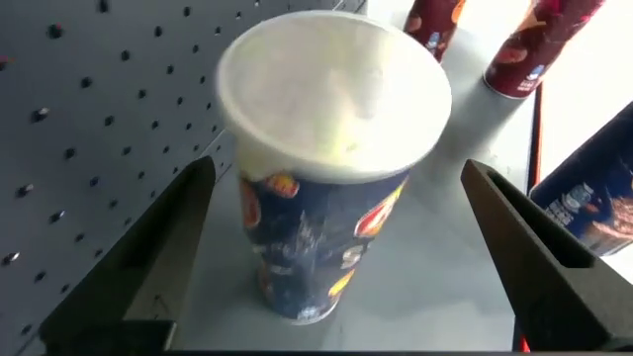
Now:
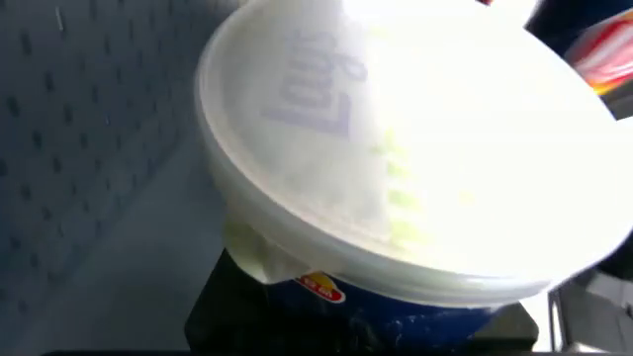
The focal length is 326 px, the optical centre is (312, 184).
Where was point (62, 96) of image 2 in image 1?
[206, 61]
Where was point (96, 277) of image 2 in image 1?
[210, 233]
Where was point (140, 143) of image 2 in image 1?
hidden
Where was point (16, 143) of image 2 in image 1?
[172, 103]
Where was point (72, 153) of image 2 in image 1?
[205, 116]
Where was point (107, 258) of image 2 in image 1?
[218, 217]
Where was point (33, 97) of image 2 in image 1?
[188, 60]
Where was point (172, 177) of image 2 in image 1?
hidden
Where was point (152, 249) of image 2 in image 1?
hidden
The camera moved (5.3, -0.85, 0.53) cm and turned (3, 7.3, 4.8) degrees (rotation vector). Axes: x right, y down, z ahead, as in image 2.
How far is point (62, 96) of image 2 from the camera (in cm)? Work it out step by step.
In image 1: (206, 61)
Lens distortion: small
Without the rotation = (206, 61) rotated by (-3, -7.3, -4.8) degrees = (150, 85)
Parallax in x = 150 - 62 = 88 px
Pixels from centre = 150 - 312 = -162 px
Depth = (focal length * move right - pixels from centre * move ahead) / parallax = (326 * 5.3 - (-162) * 0.53) / 88 = (1727.8 - (-85.86)) / 88 = 1813.66 / 88 = 20.6 cm
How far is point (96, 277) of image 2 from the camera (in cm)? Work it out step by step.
In image 1: (210, 233)
Lens distortion: small
Without the rotation = (210, 233) rotated by (-3, -7.3, -4.8) degrees = (167, 264)
Parallax in x = 167 - 96 = 71 px
Pixels from centre = 167 - 312 = -145 px
Depth = (focal length * move right - pixels from centre * move ahead) / parallax = (326 * 5.3 - (-145) * 0.53) / 71 = (1727.8 - (-76.85)) / 71 = 1804.65 / 71 = 25.4 cm
